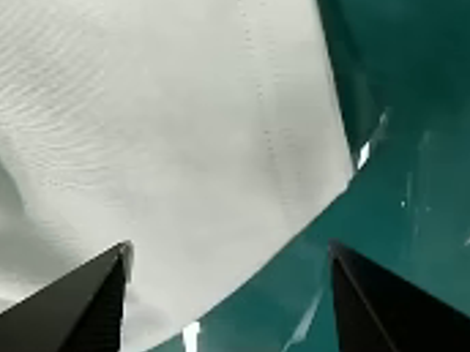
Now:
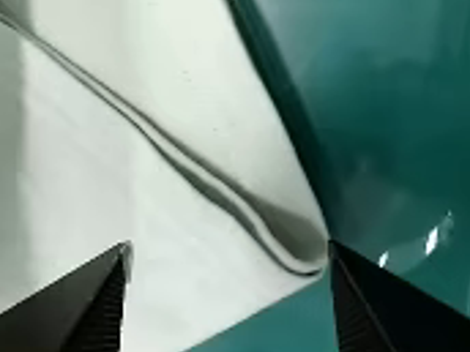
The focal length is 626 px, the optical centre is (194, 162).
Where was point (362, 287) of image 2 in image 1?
on the gripper
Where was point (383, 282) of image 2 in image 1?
on the gripper
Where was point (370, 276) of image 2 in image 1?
on the gripper
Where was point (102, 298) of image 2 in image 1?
on the gripper
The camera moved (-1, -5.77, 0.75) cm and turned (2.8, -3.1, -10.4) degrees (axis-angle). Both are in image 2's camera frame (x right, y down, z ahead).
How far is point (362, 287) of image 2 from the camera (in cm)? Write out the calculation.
In image 1: it moves with the camera, so can't triangulate
Depth by eye ≈ 13.4 cm
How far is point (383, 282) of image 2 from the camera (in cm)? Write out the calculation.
In image 1: it moves with the camera, so can't triangulate
Depth by eye ≈ 13.4 cm
